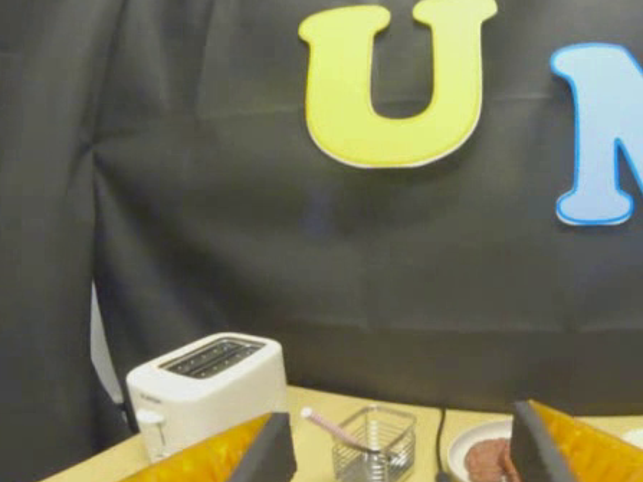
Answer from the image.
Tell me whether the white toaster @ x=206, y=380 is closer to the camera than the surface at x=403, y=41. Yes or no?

Yes.

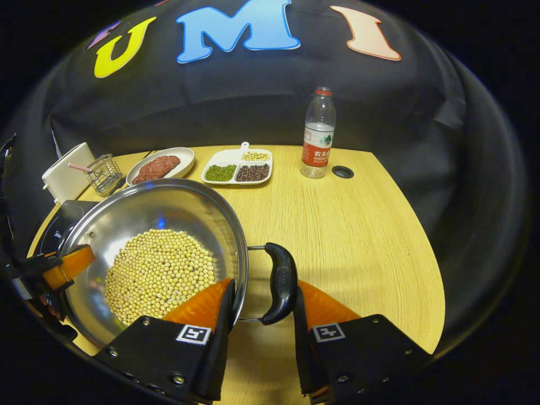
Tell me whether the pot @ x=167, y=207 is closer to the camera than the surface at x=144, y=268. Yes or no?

No.

